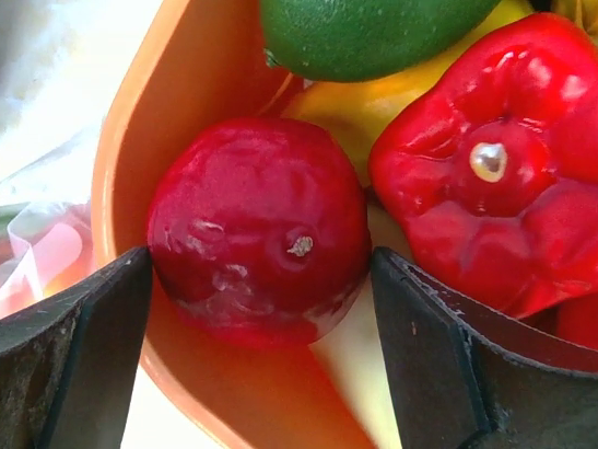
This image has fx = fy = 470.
Query: Pick whichever of the dark red fruit located at 259,223 and the orange bin located at 183,88 is closer to the fingertips.
Result: the dark red fruit
Query: Give the distance from the end effector fingertips to the red pepper located at 532,164.
Result: 0.080m
